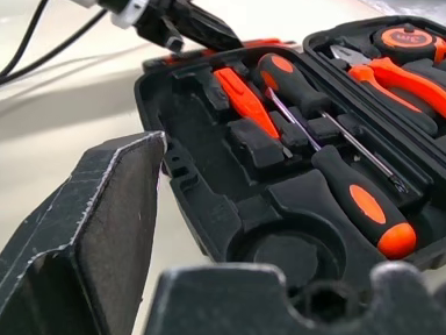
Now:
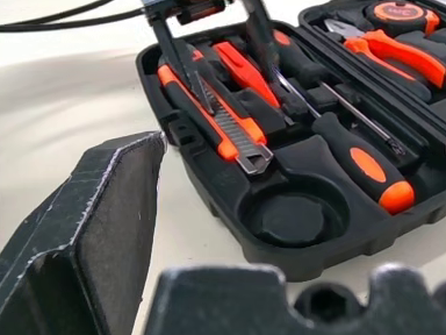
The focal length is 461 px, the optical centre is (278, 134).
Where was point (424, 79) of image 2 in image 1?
[431, 111]
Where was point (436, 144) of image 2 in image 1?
[441, 182]
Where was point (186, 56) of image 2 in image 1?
moved
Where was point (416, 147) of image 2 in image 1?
[420, 184]
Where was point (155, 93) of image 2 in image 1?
[151, 120]
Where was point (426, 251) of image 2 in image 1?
hidden
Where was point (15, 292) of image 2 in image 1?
on the gripper
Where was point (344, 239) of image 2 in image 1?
hidden
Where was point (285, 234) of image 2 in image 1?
hidden
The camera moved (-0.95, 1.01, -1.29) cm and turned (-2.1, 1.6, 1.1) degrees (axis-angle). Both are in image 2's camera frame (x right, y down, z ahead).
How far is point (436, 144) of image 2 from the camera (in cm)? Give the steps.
Same point in image 1: (441, 182)
Lens distortion: small
Corrected for the turn = (441, 182) rotated by (2.1, -1.6, -1.1) degrees = (427, 162)
Parallax in y = 162 - 144 = 18 px
Pixels from centre = 162 - 134 = 28 px
Depth = (focal length × move down - pixels from centre × move ahead) / parallax = (461 × 1.01 - 28 × (-1.29)) / 18 = (465.61 - (-36.12)) / 18 = 501.73 / 18 = 27.9 cm
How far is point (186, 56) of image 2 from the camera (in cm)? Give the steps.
Same point in image 1: it moved, so can't triangulate
Depth by eye ≈ 32.2 cm
